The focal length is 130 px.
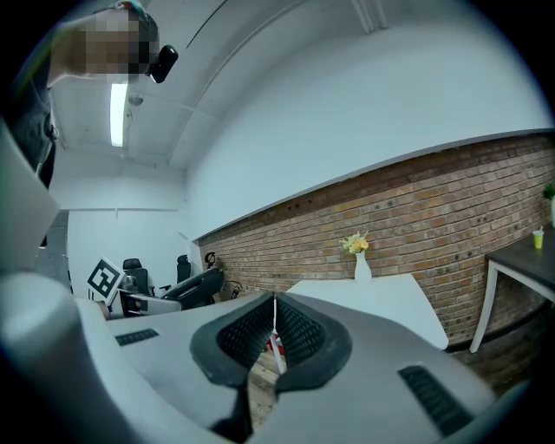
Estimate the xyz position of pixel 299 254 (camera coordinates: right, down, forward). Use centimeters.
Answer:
(17.4, 24.7, 104.3)

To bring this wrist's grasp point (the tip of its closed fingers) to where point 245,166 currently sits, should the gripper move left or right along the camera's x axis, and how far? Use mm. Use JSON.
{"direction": "left", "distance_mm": 314}

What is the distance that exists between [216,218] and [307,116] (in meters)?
1.481

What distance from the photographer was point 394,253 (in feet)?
2.083

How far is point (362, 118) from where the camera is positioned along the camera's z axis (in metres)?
0.591

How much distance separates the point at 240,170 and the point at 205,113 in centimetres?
118.8

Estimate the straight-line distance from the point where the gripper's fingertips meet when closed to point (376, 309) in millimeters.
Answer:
603

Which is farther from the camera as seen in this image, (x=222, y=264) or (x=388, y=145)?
(x=222, y=264)

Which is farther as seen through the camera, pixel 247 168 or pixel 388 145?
pixel 247 168

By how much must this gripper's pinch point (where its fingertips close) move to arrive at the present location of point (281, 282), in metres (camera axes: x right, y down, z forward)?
(0.037, 0.484, 1.048)

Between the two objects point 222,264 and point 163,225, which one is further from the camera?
point 163,225

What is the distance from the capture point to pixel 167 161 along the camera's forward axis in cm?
213.6

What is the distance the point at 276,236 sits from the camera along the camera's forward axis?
1190 mm

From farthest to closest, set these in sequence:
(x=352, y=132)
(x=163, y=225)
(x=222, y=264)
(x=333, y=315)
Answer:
(x=163, y=225), (x=222, y=264), (x=352, y=132), (x=333, y=315)

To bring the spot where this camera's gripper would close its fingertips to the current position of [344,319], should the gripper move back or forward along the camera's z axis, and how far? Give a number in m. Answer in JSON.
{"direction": "back", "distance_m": 0.043}

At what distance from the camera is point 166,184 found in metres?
2.135

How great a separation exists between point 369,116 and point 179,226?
3.085 meters

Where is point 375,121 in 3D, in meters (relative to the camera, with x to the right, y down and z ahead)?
(0.572, -0.605, 0.552)

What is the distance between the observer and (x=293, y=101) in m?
0.866

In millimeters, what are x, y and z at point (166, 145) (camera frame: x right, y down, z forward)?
(-2021, -1437, 1748)

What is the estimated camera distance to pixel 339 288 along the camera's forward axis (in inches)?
28.30

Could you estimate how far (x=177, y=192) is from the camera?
2301 mm

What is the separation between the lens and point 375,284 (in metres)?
0.615

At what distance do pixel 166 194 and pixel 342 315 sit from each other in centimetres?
312.4

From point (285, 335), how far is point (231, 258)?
5.607ft

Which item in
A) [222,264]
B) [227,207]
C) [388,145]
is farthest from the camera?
[222,264]

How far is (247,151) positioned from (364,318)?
143.9 centimetres
